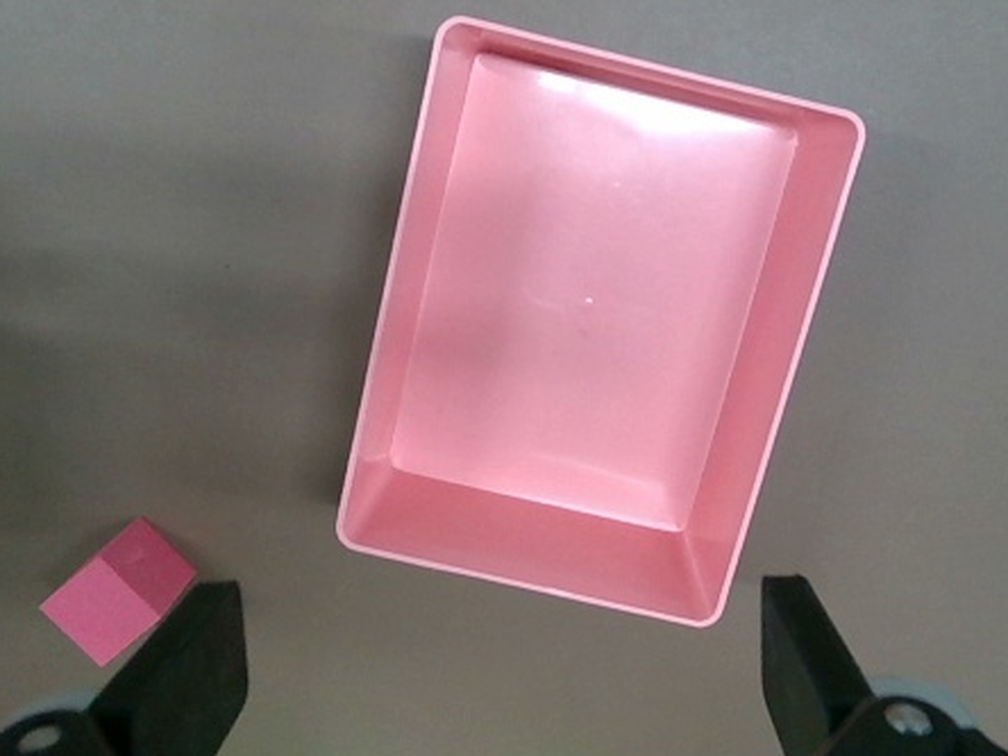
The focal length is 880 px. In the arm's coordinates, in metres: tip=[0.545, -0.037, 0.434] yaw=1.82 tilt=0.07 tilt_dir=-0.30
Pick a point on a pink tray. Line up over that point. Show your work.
Pink tray: pixel (618, 221)
Where the gripper would land: (563, 246)
Error right in the picture ~ 0.037 m
Error up in the picture ~ 0.016 m
Picture right, in the arm's axes = (cos(yaw), sin(yaw)) = (cos(1.82), sin(1.82)) = (-0.247, 0.969)
Picture up, in the arm's axes = (-sin(yaw), cos(yaw)) = (-0.969, -0.247)
Move = error right * picture right + error up * picture up = 0.037 * (-0.247, 0.969) + 0.016 * (-0.969, -0.247) = (-0.025, 0.032) m
Goal = tip + move = (0.545, -0.037) + (-0.025, 0.032) = (0.520, -0.005) m
Length of the move = sqrt((-0.025)**2 + 0.032**2) = 0.041 m
Lined up to begin with (within 0.02 m)? 0.041 >= 0.02, so no
